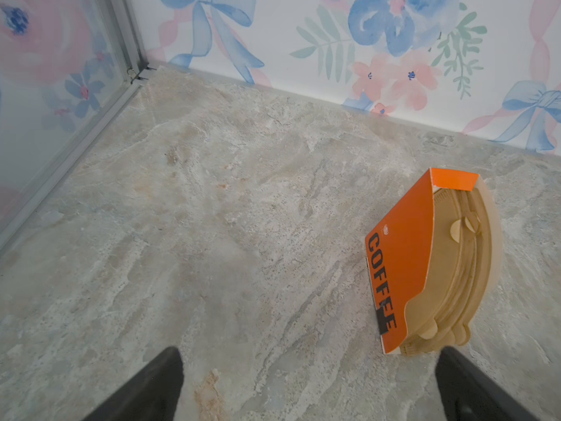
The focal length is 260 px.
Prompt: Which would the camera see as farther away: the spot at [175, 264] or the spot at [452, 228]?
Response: spot at [175, 264]

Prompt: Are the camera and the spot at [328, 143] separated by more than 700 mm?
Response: No

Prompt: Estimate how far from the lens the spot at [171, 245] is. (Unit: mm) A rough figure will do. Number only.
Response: 278

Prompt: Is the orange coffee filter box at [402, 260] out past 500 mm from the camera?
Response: No

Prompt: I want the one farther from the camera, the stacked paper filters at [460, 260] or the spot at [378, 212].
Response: spot at [378, 212]

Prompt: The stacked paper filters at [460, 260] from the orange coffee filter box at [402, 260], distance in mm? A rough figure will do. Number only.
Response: 48

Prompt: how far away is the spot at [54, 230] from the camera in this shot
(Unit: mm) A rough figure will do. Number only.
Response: 277

